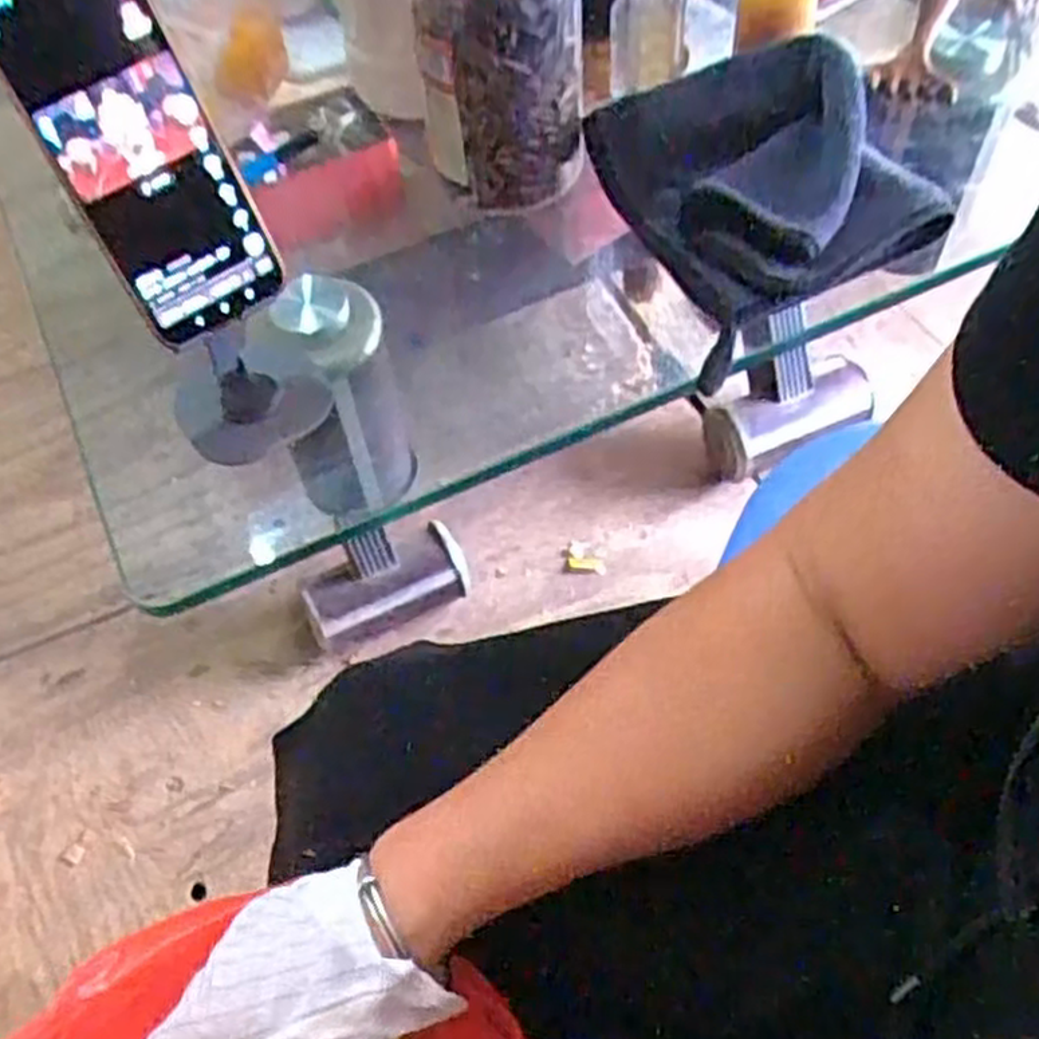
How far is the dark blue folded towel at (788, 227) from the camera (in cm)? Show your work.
Opposite edges: (698, 388), (955, 212)
True size: about 18.5 cm
Size in the image = sqrt((955 - 698)^2 + (388 - 212)^2) = 311 px
Focal length: about 980 px
Distance = focal length * true size / size in the image = 980 * 18.5 / 311 = 58.3 cm
